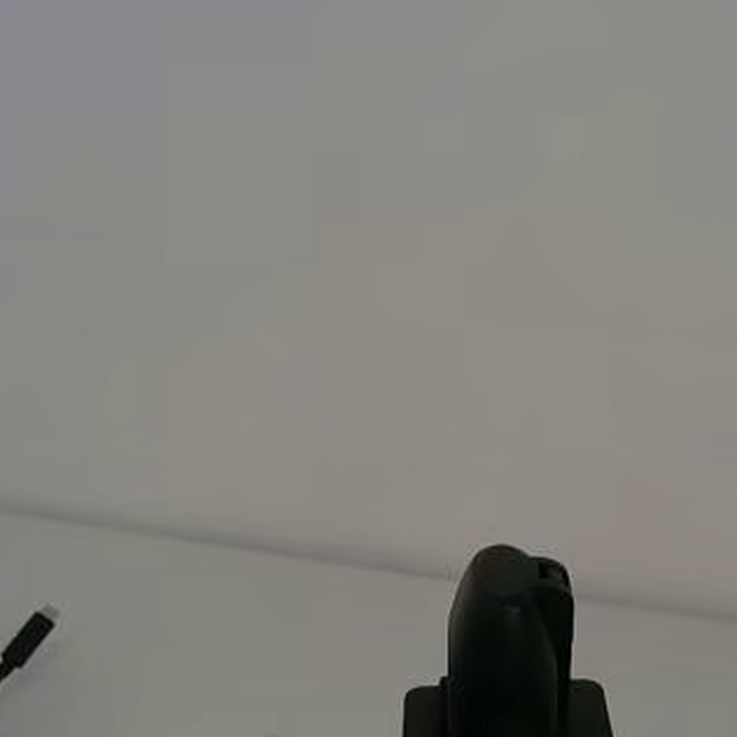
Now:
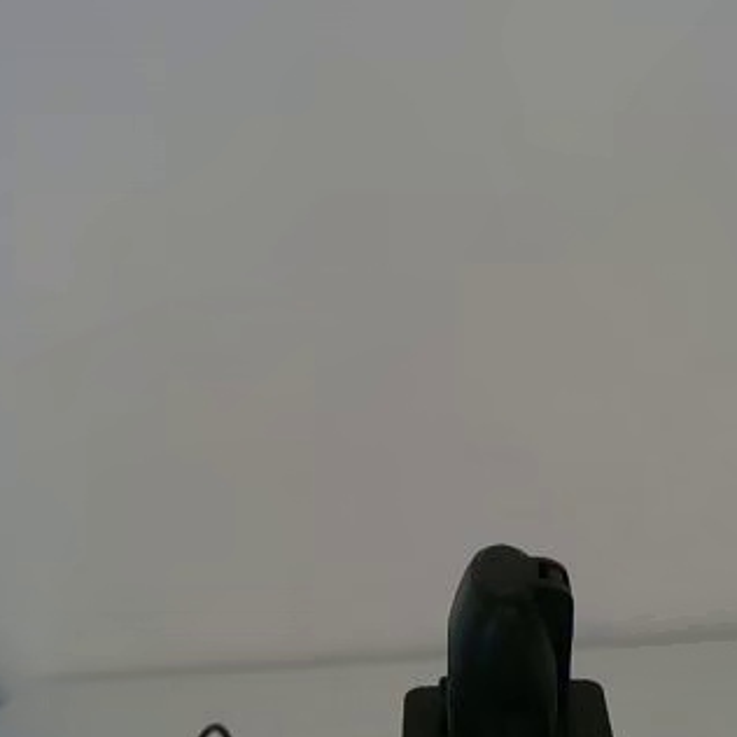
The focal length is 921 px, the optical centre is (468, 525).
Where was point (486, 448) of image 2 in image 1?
[340, 308]
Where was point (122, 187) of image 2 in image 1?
out of view
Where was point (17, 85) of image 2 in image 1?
out of view
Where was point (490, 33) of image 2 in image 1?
out of view
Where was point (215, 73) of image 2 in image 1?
out of view
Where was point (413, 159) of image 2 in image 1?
out of view
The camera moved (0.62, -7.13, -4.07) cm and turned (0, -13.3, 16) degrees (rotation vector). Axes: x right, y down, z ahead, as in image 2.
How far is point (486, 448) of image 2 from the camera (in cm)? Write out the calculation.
In image 1: (340, 308)
Lens distortion: small
With the camera's turn undone = (340, 308) rotated by (0, 13.3, -16) degrees = (498, 324)
Parallax in y = 324 - 448 = -124 px
Pixels from centre = 324 - 525 = -201 px
Depth = (focal length * move down - pixels from centre * move ahead) / parallax = (921 * (-7.13) - (-201) * (-4.07)) / (-124) = (-6566.73 - 818.07) / (-124) = -7384.8 / (-124) = 59.6 cm
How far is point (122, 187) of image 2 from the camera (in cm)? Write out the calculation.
In image 1: out of view, so can't triangulate
Depth by eye ~ 56.9 cm
